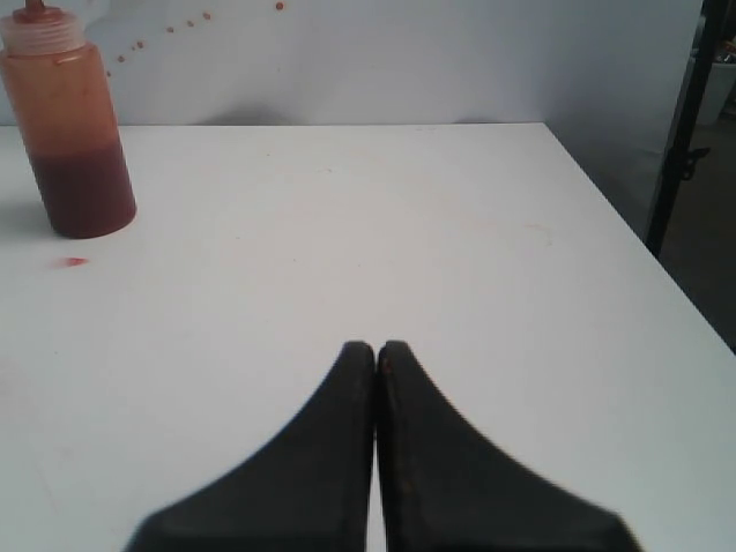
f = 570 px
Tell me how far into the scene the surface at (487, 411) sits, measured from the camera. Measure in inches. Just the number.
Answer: 14
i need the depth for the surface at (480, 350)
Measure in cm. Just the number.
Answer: 39
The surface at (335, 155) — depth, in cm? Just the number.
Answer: 65
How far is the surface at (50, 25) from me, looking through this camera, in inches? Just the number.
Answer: 15
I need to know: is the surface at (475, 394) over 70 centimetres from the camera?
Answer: no
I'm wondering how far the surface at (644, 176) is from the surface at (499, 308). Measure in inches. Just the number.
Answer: 18
